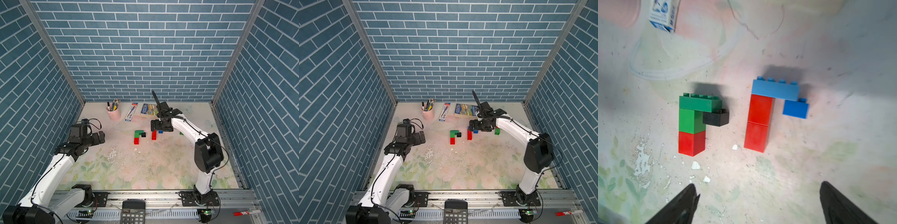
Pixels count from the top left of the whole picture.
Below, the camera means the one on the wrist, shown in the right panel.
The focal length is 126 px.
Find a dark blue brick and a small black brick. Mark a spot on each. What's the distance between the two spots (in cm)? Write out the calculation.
Dark blue brick: at (795, 109), depth ≈ 17.0 cm
Small black brick: at (714, 119), depth ≈ 20.8 cm
Gap across the image ≈ 12.2 cm
Depth gap = 20.8 - 17.0 = 3.8 cm
Straight-line distance = √(gap across the image² + depth gap²) = √(12.2² + 3.8²) = 12.8 cm
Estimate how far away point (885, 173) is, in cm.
17.8
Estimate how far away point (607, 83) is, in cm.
32.0
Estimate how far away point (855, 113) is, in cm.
18.1
